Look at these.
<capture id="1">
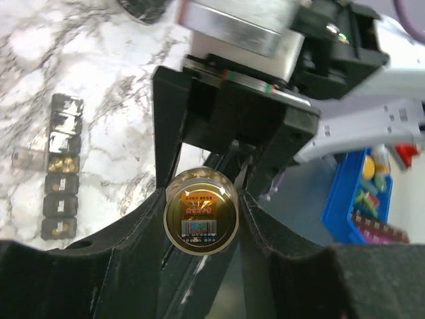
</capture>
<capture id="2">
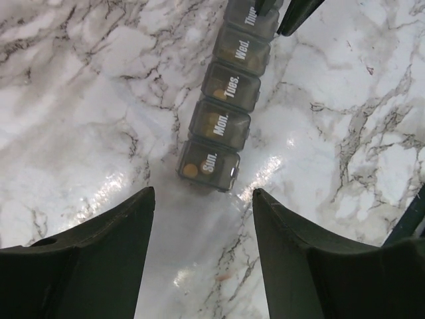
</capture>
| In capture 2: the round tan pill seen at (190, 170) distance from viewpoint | 17 cm |
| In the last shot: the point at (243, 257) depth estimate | 19 cm |
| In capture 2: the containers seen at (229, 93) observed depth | 18 cm |
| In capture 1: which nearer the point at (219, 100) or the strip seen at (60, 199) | the point at (219, 100) |
